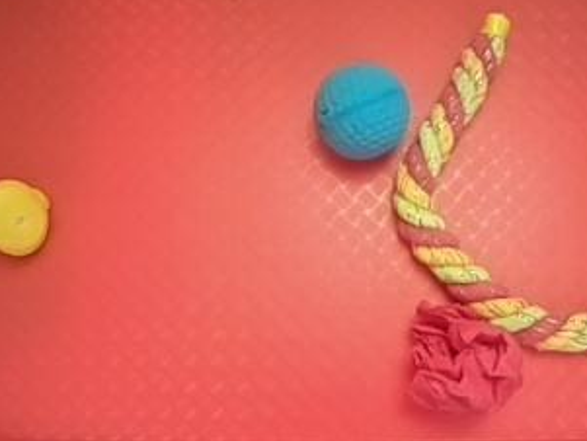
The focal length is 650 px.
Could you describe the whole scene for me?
A few items lie on a red surface with a woven-looking pattern. A blue textured ball sits beside a curved, twisted rope-like object in red, yellow and pale green, with a crumpled red piece of material below. A yellow rounded object is partly visible at the left edge.
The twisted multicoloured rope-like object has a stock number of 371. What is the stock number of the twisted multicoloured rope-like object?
Its stock number is 371.
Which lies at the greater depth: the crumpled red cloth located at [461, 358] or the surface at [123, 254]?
the surface at [123, 254]
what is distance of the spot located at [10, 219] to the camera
28.5 cm
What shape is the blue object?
Round, like a ball
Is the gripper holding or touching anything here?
Nothing that can be seen
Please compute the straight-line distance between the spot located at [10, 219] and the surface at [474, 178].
20.2 cm
